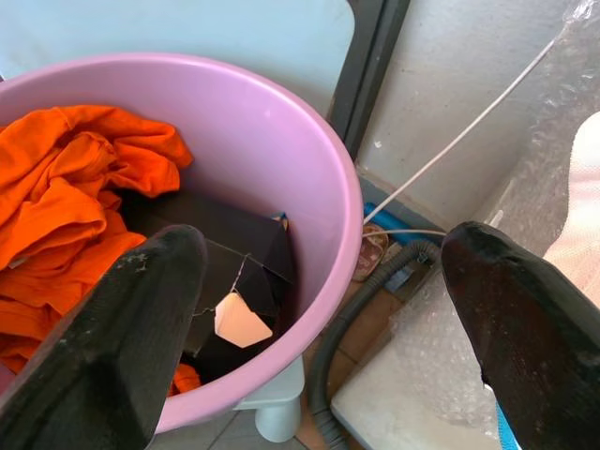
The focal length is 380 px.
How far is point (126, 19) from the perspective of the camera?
1.155 feet

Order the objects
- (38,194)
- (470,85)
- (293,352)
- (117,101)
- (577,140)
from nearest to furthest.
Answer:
(577,140), (293,352), (38,194), (117,101), (470,85)

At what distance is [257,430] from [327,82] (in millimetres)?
623

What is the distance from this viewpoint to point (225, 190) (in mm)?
448

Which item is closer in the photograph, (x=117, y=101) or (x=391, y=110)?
(x=117, y=101)

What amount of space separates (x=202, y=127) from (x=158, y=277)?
1.147 feet

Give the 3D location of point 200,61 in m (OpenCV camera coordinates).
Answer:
(-0.094, -0.153, 0.352)

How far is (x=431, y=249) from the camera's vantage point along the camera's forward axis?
0.876m

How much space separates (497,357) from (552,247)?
133 mm

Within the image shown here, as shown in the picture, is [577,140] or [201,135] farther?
[201,135]

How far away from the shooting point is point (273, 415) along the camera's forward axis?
1.996ft

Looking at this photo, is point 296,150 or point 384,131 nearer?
point 296,150

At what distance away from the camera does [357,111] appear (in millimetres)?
839

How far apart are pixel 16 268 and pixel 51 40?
0.734 feet

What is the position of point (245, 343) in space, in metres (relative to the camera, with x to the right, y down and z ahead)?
(-0.045, 0.098, 0.308)

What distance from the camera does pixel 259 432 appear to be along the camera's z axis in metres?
0.699

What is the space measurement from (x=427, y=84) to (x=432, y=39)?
86mm

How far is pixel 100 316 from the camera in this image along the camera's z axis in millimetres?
60

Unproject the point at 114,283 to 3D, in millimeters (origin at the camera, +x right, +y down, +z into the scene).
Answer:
(-33, 11, 67)

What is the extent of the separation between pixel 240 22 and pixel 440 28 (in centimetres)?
47.0

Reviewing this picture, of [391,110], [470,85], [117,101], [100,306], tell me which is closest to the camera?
[100,306]

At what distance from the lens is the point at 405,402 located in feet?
1.460

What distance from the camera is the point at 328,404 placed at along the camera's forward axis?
28.48 inches
